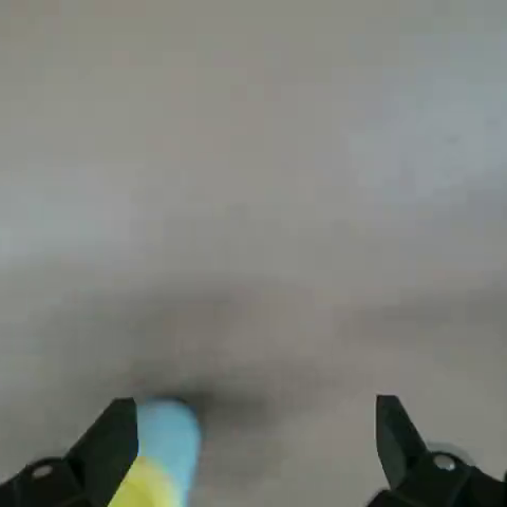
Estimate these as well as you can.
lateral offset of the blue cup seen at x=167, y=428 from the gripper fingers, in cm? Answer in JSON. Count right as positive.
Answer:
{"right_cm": -7.3}
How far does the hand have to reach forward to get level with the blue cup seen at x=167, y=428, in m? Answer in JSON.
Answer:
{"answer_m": 0.122}
